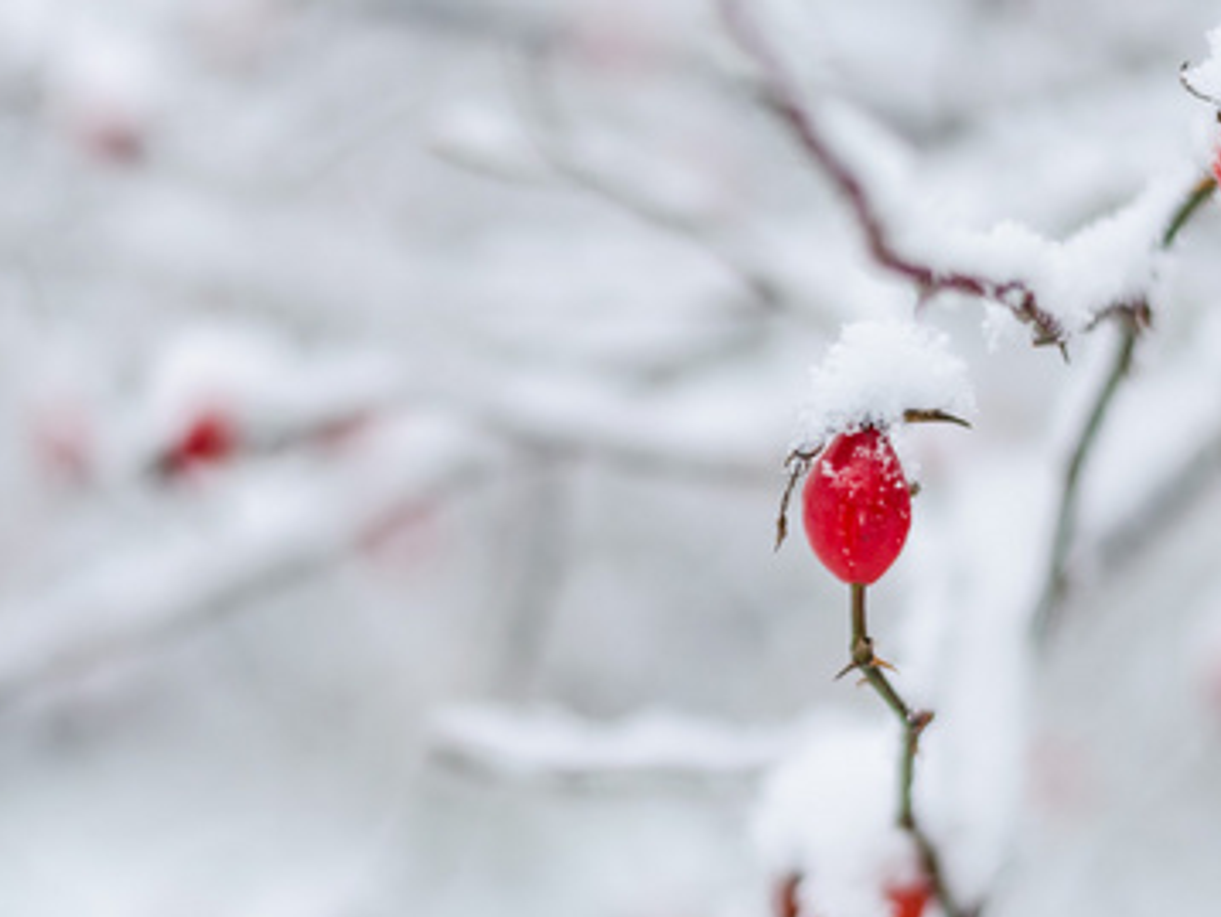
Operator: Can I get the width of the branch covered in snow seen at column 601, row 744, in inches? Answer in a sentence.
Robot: The physical width of the branch covered in snow seen at column 601, row 744 comes out to 0.3in.
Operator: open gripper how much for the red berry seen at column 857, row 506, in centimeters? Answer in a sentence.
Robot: To fit around the red berry seen at column 857, row 506, the fingers should spread 1.0cm.
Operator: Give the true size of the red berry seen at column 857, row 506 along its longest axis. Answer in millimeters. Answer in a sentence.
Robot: In real life, the red berry seen at column 857, row 506 is about 14mm long.
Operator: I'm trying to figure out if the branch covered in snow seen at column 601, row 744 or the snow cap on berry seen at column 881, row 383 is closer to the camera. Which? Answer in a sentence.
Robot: Of the branch covered in snow seen at column 601, row 744 and the snow cap on berry seen at column 881, row 383, the shallower in depth is the snow cap on berry.
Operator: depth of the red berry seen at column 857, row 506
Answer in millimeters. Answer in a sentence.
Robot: Measured from the camera, the red berry seen at column 857, row 506 is 181mm away.
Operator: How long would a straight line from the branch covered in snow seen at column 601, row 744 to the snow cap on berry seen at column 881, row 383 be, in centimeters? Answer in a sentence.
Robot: Measured in 3D, the distance from the branch covered in snow seen at column 601, row 744 to the snow cap on berry seen at column 881, row 383 is 10.6cm.
